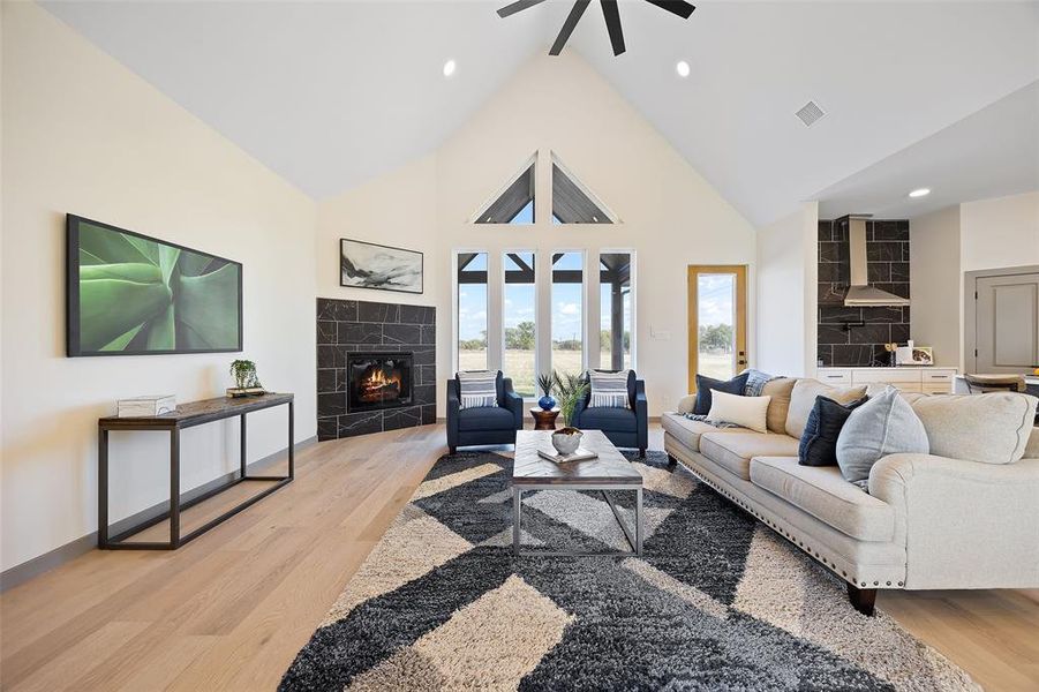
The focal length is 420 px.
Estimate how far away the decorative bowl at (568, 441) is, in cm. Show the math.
Edge pixels: (550, 436), (582, 436)
Actual size ≈ 19.6 cm
Size in the image = 582 − 550 = 32 px
Depth = focal length × actual size / size in the image = 420 × 19.6 / 32 = 257.2 cm
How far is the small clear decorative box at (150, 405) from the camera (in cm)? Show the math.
Edge pixels: (116, 407), (177, 404)
Actual size ≈ 35.0 cm
Size in the image = √((177 − 116)² + (407 − 404)²) = 61 px
Depth = focal length × actual size / size in the image = 420 × 35.0 / 61 = 241.0 cm
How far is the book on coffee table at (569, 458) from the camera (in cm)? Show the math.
Edge pixels: (538, 455), (598, 455)
Actual size ≈ 37.0 cm
Size in the image = 598 − 538 = 60 px
Depth = focal length × actual size / size in the image = 420 × 37.0 / 60 = 259.0 cm
